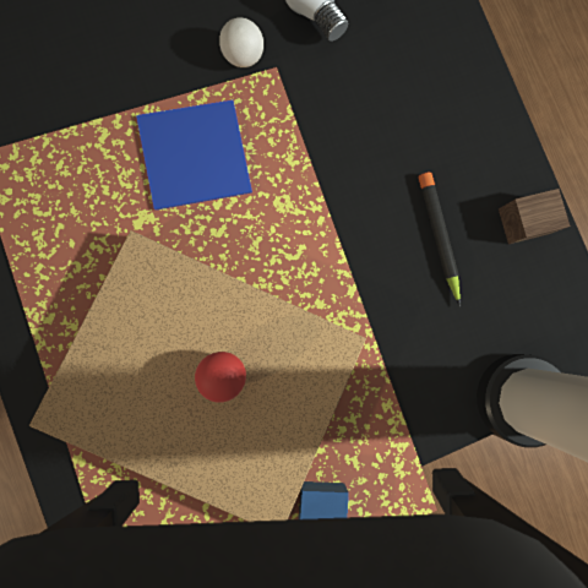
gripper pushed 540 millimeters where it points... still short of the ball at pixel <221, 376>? nope
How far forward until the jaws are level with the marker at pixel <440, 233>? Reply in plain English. 330 millimeters forward.
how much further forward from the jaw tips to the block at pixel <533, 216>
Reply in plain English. Approx. 316 millimeters.
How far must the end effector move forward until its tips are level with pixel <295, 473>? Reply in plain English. Roughly 269 millimeters ahead of the tips.
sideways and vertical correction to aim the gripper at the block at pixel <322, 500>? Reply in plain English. 16 millimeters to the right and 141 millimeters down, roughly.
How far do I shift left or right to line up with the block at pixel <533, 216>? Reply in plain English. 224 millimeters to the right or so.
